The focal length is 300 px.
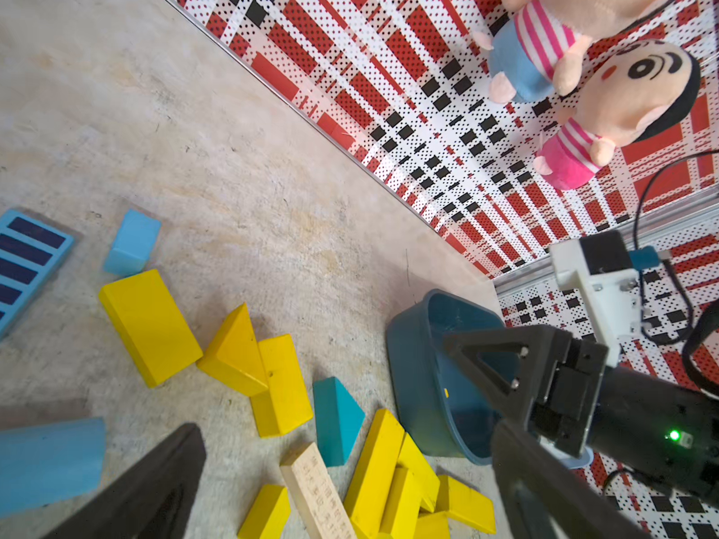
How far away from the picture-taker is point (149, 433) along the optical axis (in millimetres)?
166

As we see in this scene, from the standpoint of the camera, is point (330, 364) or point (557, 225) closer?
point (330, 364)

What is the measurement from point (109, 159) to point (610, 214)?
0.815m

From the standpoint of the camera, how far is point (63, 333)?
0.507 feet

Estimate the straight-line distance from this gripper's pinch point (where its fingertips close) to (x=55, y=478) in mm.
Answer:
123

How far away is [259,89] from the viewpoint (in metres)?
0.367

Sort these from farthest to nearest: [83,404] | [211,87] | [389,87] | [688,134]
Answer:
[688,134]
[389,87]
[211,87]
[83,404]

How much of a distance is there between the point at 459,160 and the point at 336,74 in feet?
0.844

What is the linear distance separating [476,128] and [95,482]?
571mm

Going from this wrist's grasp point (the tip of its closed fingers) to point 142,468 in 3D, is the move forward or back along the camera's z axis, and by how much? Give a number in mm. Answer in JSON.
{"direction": "back", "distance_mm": 25}

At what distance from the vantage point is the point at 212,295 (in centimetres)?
22.4

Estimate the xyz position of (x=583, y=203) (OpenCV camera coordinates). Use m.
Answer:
(0.446, -0.124, 0.623)

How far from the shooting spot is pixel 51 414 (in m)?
0.140

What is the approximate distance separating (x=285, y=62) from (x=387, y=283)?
320 millimetres

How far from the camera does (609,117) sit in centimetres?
37.5

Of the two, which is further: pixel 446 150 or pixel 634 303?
pixel 446 150

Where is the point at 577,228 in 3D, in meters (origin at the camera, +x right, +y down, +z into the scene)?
(0.470, -0.084, 0.678)

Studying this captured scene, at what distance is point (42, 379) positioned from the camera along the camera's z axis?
0.142 metres

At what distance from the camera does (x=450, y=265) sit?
59.7cm

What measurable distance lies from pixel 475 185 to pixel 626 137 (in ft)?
0.777

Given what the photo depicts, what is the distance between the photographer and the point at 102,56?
0.758 ft

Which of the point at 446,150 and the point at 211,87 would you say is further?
the point at 446,150

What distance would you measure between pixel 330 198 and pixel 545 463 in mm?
347

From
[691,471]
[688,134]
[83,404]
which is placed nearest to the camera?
[83,404]

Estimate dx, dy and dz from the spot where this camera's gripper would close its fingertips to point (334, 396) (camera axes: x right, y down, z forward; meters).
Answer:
(-0.016, 0.043, 0.141)

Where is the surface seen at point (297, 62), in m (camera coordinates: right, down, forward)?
(-0.087, -0.270, 0.417)

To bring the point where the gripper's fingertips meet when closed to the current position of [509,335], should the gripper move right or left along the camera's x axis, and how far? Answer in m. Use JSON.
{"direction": "right", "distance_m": 0.112}
